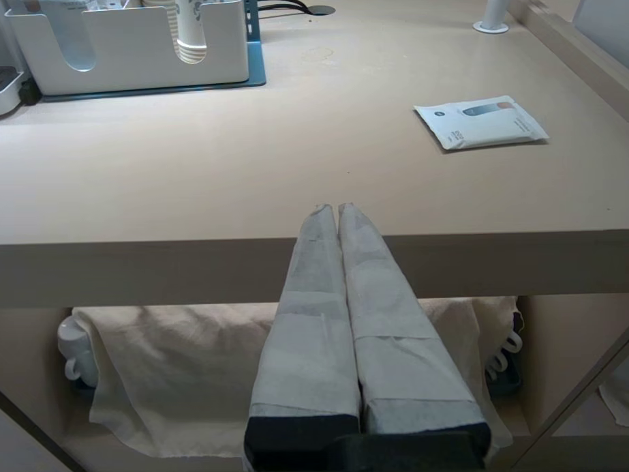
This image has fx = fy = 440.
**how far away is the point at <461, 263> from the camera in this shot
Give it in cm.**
Around 42.7 cm.

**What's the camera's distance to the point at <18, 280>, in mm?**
426 mm from the camera.

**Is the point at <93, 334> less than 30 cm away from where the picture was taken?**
no

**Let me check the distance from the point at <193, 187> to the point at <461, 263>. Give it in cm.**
Somewhere around 27.3 cm.

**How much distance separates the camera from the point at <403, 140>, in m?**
Roughly 0.511 m from the viewpoint.

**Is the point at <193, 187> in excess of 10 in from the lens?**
yes

